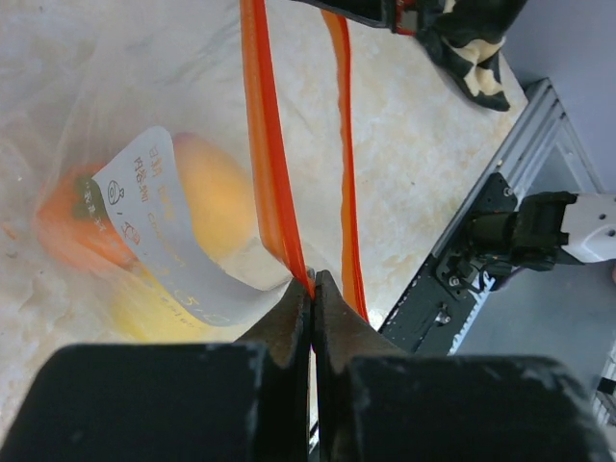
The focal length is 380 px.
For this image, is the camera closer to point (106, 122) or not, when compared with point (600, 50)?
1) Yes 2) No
1
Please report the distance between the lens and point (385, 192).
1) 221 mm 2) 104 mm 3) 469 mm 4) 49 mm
3
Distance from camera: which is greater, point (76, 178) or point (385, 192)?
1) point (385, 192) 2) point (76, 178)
1
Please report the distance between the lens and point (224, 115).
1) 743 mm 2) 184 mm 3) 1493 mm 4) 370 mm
4
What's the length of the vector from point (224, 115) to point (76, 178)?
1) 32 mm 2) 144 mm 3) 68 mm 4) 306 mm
2
